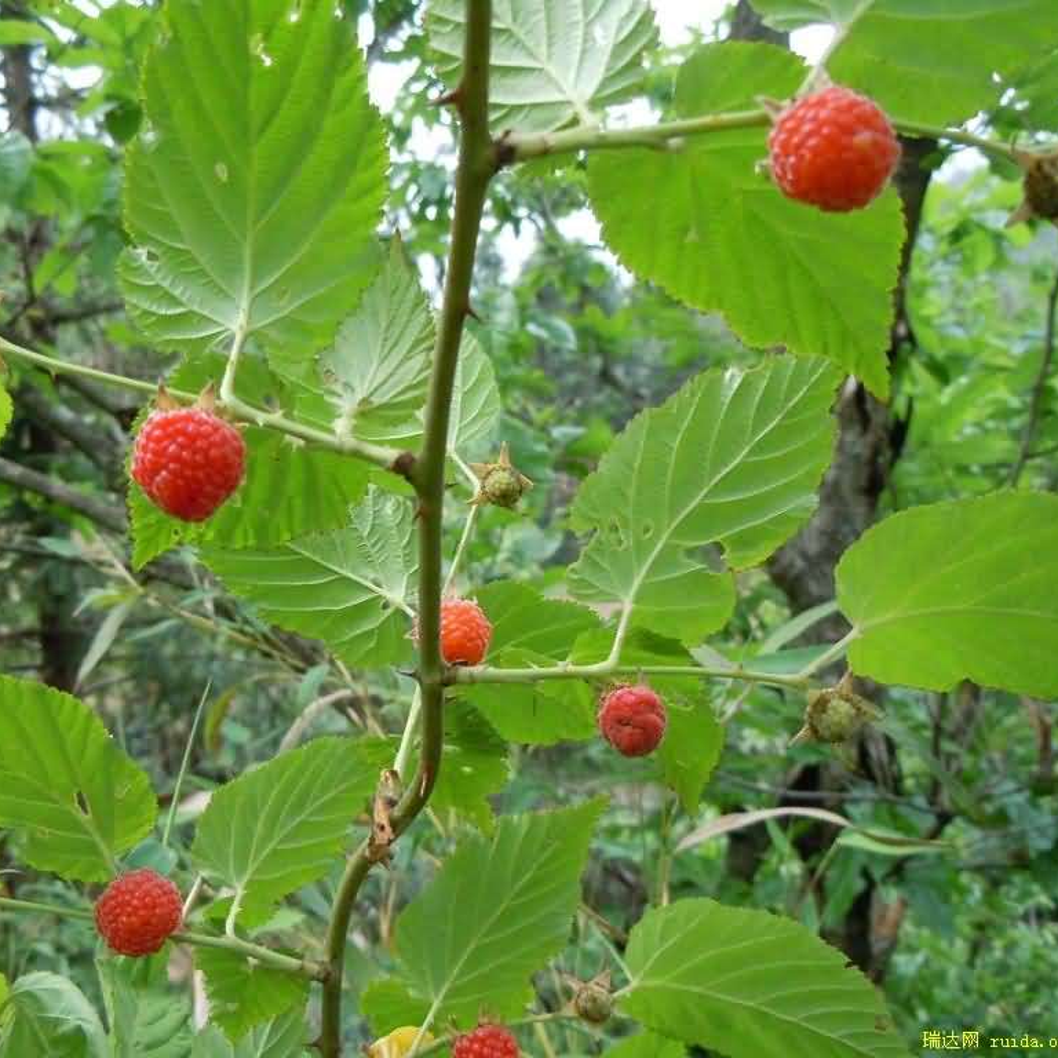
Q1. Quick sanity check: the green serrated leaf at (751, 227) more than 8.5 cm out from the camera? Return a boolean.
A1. true

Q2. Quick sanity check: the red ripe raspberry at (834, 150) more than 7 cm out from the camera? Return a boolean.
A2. true

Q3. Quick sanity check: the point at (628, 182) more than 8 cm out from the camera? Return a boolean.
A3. true

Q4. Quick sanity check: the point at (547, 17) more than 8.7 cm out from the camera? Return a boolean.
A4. true

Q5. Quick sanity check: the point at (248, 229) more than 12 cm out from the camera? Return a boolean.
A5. true

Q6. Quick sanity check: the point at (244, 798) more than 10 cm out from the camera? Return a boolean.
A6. true

